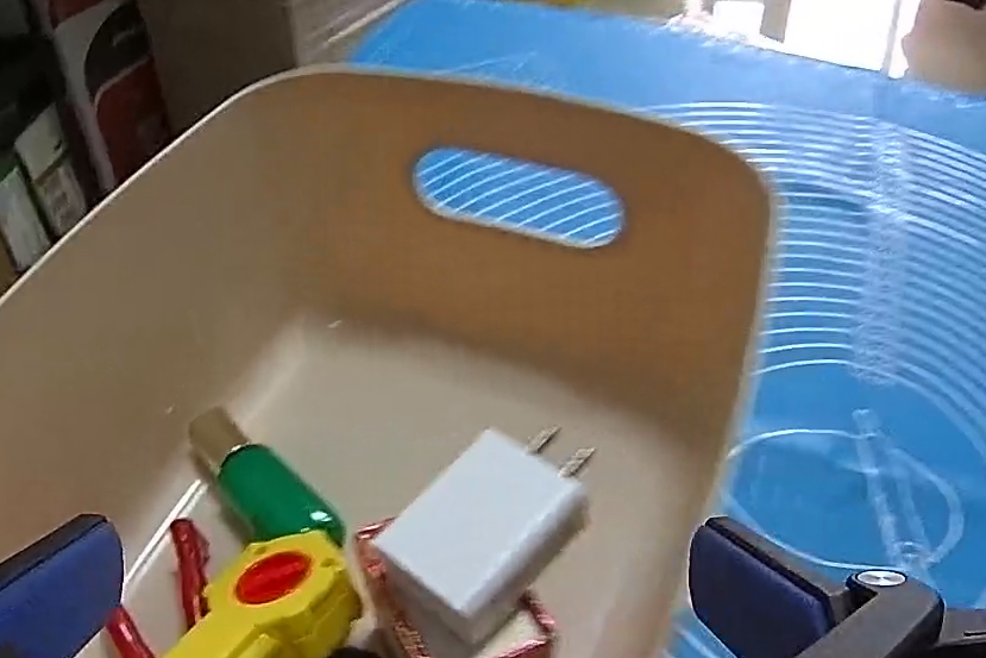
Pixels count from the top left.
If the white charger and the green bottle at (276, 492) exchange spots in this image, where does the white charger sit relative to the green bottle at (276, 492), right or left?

left

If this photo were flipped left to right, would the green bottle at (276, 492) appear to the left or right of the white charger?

right

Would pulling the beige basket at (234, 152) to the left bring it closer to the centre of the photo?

no

